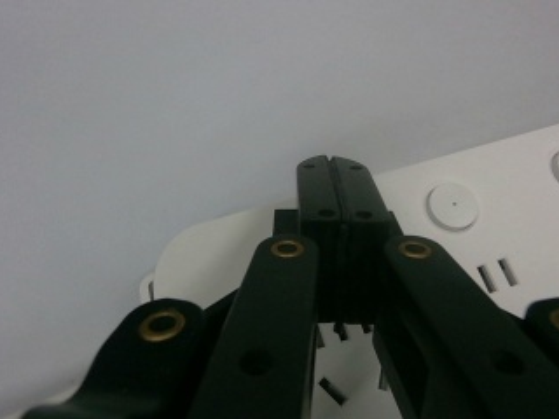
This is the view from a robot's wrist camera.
The depth of the power strip located at (535, 229) is 104 mm.
Point (477, 53) has a depth from the camera of 169 mm.
Looking at point (472, 241) and point (378, 121), the one further back is point (378, 121).
